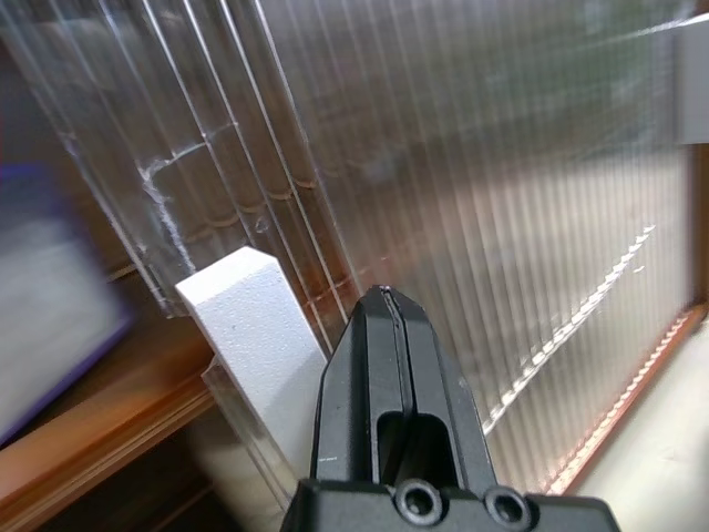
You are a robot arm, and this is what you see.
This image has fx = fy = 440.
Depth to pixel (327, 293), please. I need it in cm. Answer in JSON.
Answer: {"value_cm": 11.6}
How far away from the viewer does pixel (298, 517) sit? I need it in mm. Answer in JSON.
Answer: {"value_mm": 56}
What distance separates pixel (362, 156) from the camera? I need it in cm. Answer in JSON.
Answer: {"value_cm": 11.9}
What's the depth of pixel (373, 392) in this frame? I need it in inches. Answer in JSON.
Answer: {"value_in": 2.8}
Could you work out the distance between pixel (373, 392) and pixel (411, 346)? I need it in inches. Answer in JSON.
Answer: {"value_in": 0.5}
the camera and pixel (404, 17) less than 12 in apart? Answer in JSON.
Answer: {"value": true}
